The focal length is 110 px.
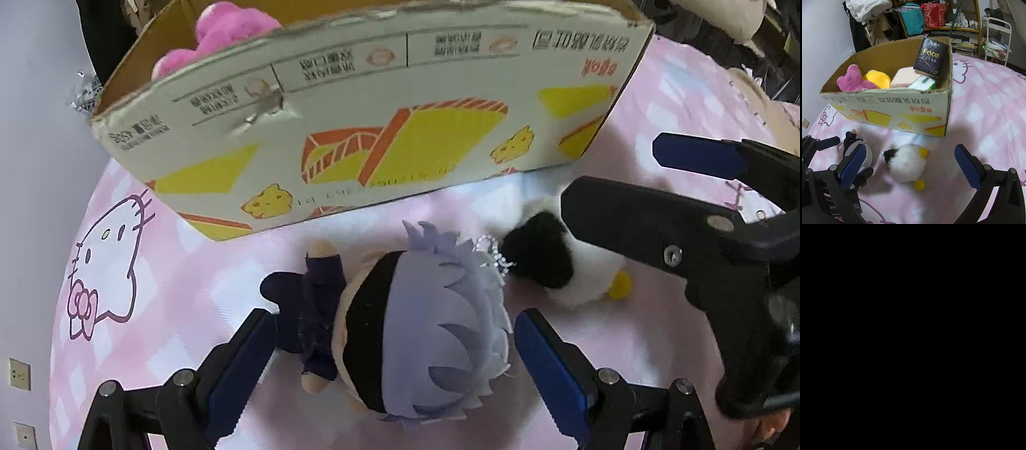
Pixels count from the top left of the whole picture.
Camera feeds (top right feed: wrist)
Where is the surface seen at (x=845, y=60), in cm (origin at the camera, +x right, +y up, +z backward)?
(-76.1, 58.8, -90.0)

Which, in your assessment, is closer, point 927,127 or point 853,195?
point 853,195

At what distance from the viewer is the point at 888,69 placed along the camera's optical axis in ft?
0.813

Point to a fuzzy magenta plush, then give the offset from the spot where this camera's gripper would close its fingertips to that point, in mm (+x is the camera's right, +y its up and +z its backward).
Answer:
[850, 81], offset (-119, 100, -46)

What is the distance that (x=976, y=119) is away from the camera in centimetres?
17.1

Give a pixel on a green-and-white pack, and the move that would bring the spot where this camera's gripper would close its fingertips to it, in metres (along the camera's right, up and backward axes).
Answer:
[923,83], offset (0.015, 0.076, -0.008)

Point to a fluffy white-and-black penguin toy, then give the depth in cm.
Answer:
(907,165), 12.5 cm

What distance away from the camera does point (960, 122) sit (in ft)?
0.581

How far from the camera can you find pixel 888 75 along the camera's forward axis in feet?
0.873

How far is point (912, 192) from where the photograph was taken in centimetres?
13.0

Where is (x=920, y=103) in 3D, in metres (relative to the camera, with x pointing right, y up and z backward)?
(0.007, 0.008, -0.104)

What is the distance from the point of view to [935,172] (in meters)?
0.141

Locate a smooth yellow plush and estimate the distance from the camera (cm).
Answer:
[878,80], 22.8 cm

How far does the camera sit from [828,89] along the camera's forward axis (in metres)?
0.176

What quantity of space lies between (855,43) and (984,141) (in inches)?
46.29

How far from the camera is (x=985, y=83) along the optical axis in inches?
8.47

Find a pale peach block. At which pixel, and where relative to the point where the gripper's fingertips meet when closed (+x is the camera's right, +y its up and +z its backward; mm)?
(906, 77), offset (-11, 103, -63)

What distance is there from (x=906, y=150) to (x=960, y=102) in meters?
0.143

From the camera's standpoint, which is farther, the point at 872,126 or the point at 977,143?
the point at 872,126

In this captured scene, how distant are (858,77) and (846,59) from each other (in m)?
1.085

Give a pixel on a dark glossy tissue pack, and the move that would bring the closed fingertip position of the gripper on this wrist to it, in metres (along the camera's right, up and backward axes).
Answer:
[930,58], offset (0.032, 0.129, -0.033)

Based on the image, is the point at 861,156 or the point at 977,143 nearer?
the point at 861,156

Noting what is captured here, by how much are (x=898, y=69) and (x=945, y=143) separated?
0.196 meters
